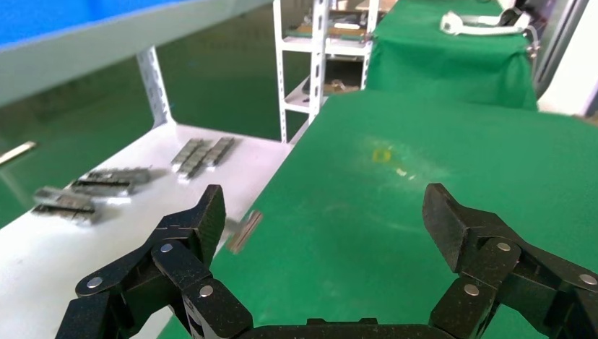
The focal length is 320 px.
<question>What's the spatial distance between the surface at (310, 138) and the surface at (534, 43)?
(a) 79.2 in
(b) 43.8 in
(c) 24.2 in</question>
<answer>b</answer>
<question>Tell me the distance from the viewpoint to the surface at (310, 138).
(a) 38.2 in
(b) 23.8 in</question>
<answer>b</answer>
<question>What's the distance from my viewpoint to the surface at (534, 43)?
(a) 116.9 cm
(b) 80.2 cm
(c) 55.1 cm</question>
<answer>a</answer>
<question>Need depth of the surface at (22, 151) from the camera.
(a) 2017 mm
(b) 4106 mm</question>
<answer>a</answer>
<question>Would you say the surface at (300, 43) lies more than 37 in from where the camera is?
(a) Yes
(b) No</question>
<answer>a</answer>
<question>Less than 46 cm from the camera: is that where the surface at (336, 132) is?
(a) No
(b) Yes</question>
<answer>a</answer>
